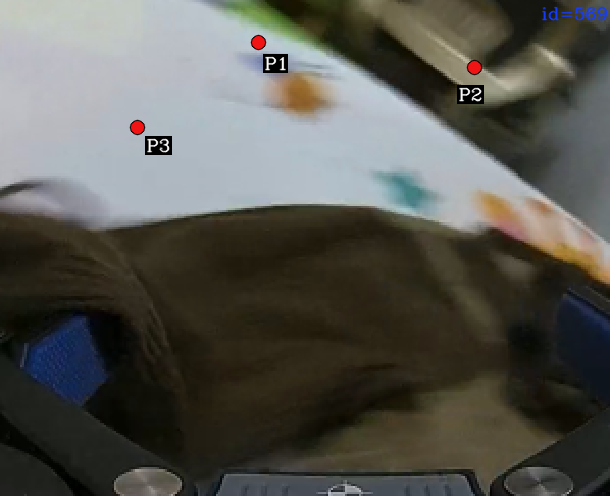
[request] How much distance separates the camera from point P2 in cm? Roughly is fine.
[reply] 114 cm
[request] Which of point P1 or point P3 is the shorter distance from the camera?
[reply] Point P3
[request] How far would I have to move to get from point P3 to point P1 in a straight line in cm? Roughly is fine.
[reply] 16 cm
